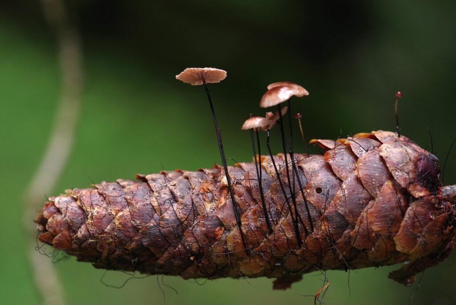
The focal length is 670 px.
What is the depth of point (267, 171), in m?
0.16
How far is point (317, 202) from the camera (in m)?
0.15
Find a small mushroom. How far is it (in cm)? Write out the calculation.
Pixel: (204, 80)
Edge pixels: (198, 68), (248, 253)
Apparent size = sqrt((248 - 198)^2 + (253 - 68)^2) = 192 px
Actual size: about 4.6 cm
Depth = focal length * actual size / apparent size = 670 * 4.6 / 192 = 16.1 cm
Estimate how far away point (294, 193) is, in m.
0.15
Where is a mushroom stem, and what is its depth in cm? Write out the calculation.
Pixel: (225, 167)
Edge pixels: (204, 78), (247, 253)
Apparent size = sqrt((247 - 204)^2 + (253 - 78)^2) = 180 px
Actual size: about 4.2 cm
Depth = focal length * actual size / apparent size = 670 * 4.2 / 180 = 15.6 cm
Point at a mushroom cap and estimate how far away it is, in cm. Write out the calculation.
Pixel: (201, 75)
Edge pixels: (175, 76), (226, 74)
Apparent size = sqrt((226 - 175)^2 + (76 - 74)^2) = 51 px
Actual size: about 1.2 cm
Depth = focal length * actual size / apparent size = 670 * 1.2 / 51 = 15.8 cm
